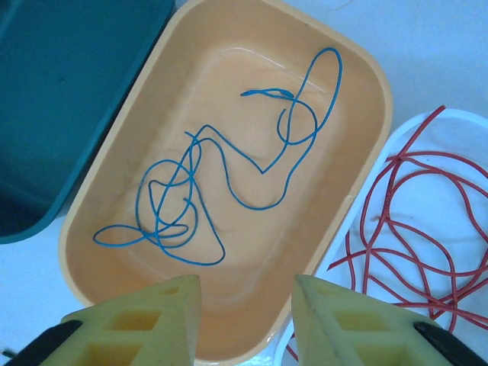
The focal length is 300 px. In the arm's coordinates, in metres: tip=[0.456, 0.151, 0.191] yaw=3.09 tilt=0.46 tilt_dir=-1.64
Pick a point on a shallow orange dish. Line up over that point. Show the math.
Shallow orange dish: pixel (221, 49)
Spot straight below the gripper: (243, 219)
Gap right in the picture: about -0.020 m
Gap up in the picture: about 0.145 m
Picture right, in the arm's axes = (cos(yaw), sin(yaw)) = (cos(3.09), sin(3.09)) = (-0.999, 0.052)
Picture up, in the arm's axes = (-sin(yaw), cos(yaw)) = (-0.052, -0.999)
Move = gap right * picture right + gap up * picture up = -0.020 * (-0.999, 0.052) + 0.145 * (-0.052, -0.999) = (0.012, -0.146) m
Goal = tip + move = (0.456, 0.151) + (0.012, -0.146) = (0.468, 0.005) m
Distance to move = sqrt(0.012^2 + (-0.146)^2) = 0.146 m
Lined up to begin with (within 0.02 m)? 0.146 >= 0.02, so no
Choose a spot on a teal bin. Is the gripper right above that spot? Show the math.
Teal bin: pixel (73, 55)
Spot straight below the gripper: (243, 219)
Gap right in the picture: about -0.149 m
Gap up in the picture: about 0.143 m
Picture right, in the arm's axes = (cos(yaw), sin(yaw)) = (cos(3.09), sin(3.09)) = (-0.999, 0.052)
Picture up, in the arm's axes = (-sin(yaw), cos(yaw)) = (-0.052, -0.999)
Move = gap right * picture right + gap up * picture up = -0.149 * (-0.999, 0.052) + 0.143 * (-0.052, -0.999) = (0.141, -0.151) m
Goal = tip + move = (0.456, 0.151) + (0.141, -0.151) = (0.597, 0.000) m
Distance to move = sqrt(0.141^2 + (-0.151)^2) = 0.207 m
Lined up (within 0.02 m)? 0.207 >= 0.02, so no
